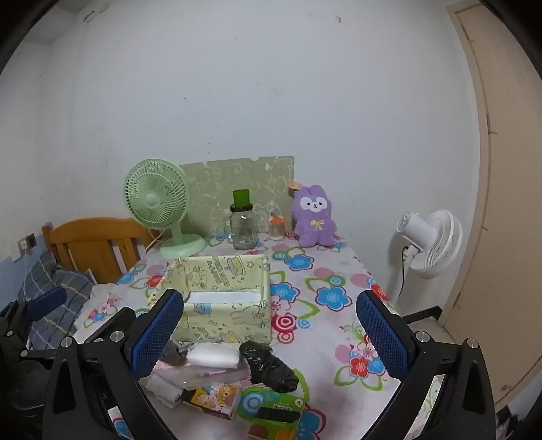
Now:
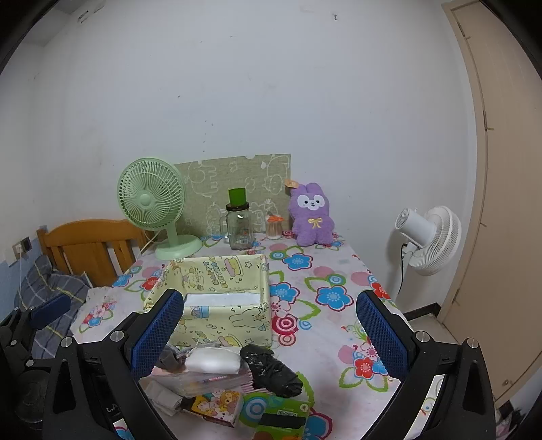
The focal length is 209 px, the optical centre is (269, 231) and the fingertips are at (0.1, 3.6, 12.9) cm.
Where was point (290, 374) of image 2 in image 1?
[287, 370]
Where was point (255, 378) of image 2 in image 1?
[254, 374]
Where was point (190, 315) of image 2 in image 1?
[192, 311]
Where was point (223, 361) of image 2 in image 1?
[223, 356]
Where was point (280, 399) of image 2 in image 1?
[276, 394]
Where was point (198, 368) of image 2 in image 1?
[199, 362]
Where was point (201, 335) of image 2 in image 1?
[203, 331]
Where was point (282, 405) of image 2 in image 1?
[278, 400]
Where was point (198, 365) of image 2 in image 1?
[199, 359]
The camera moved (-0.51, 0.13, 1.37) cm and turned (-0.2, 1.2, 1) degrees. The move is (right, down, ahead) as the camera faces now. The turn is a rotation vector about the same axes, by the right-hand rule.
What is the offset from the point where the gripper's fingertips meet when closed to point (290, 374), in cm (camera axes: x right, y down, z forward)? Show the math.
Same point in image 1: (287, 370)
Lens distortion: too large to triangulate
Estimated depth ≈ 22.9 cm
Right of the camera ≈ 2.8 cm
Down from the camera ≈ 18.8 cm
Offset = (right, down, depth) - fingertips = (2.8, 18.8, 22.9) - (0.1, 3.6, 12.9) = (2.7, 15.2, 10.0) cm
Between the fingers? no
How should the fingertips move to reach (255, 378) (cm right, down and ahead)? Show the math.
Same point in image 1: (254, 374)
Lens distortion: too large to triangulate
Estimated depth ≈ 23.6 cm
Right of the camera ≈ -1.9 cm
Down from the camera ≈ 20.3 cm
Offset = (right, down, depth) - fingertips = (-1.9, 20.3, 23.6) - (0.1, 3.6, 12.9) = (-2.0, 16.7, 10.7) cm
Between the fingers? no
